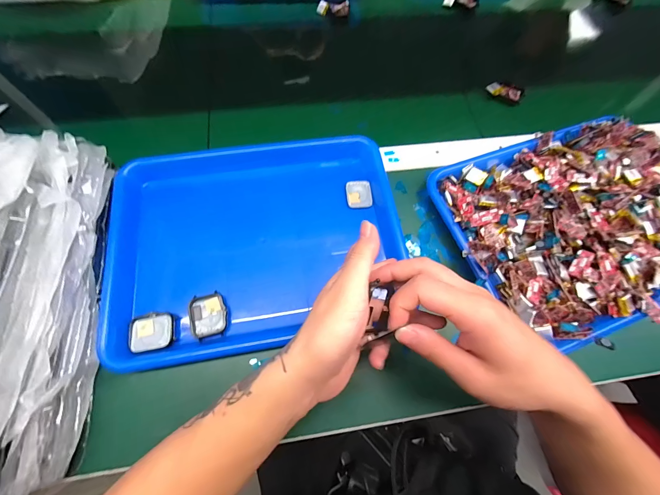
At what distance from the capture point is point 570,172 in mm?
350

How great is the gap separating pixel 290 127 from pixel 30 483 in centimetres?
55.5

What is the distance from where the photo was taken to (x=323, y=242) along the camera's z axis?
370mm

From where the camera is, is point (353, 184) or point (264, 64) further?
point (264, 64)

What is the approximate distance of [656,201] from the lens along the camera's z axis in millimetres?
328

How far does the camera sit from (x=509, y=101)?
17.72 inches

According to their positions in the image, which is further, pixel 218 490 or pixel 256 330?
pixel 256 330

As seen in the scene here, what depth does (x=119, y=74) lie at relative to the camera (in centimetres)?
61.5

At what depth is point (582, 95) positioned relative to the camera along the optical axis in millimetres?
1045

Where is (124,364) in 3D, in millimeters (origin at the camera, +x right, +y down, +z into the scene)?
(-201, 115, 276)

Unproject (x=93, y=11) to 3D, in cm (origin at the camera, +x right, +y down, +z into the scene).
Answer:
(-45.2, -45.1, 53.8)

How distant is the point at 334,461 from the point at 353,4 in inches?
33.76

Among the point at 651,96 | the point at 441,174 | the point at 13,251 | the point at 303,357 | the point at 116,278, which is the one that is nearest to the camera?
the point at 303,357

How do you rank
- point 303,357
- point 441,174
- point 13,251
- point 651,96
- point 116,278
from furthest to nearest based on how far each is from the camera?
point 651,96, point 441,174, point 116,278, point 13,251, point 303,357

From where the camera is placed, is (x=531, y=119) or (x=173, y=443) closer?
(x=173, y=443)

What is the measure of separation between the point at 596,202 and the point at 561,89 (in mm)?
1044

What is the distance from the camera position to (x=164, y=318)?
0.299 metres

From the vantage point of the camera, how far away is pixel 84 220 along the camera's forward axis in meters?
0.290

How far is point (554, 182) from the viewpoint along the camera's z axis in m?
0.356

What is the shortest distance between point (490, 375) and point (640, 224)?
297 millimetres

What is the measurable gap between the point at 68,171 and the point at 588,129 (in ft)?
2.083

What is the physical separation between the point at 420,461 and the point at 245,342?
0.901 ft

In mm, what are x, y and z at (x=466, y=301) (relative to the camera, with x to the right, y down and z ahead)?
(92, 37, 189)
